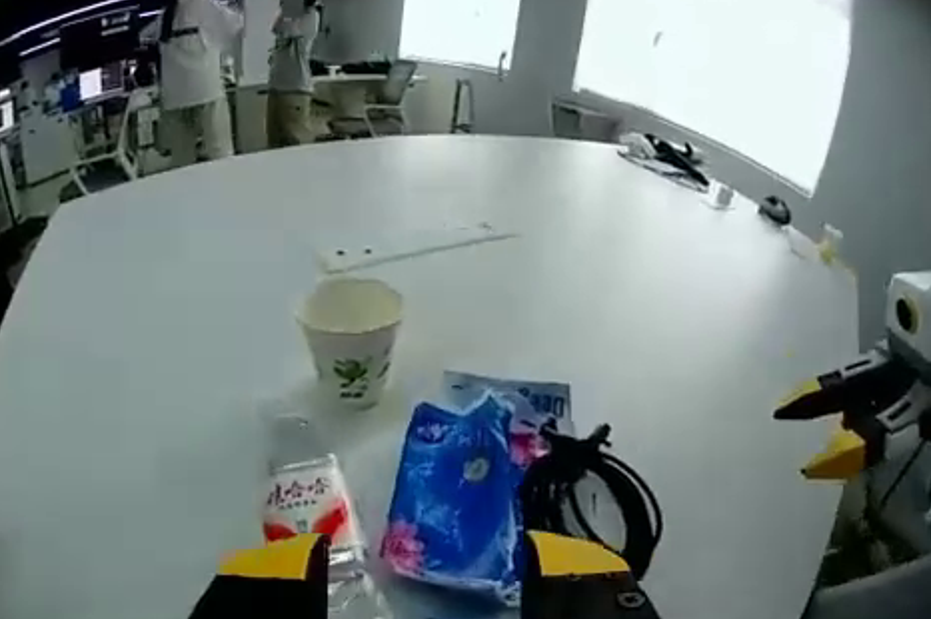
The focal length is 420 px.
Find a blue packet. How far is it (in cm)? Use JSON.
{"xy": [454, 516], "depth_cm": 23.2}
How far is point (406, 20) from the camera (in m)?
3.400
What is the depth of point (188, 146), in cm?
185.6
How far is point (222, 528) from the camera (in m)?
0.229
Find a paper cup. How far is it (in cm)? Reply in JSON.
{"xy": [352, 316], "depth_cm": 29.7}
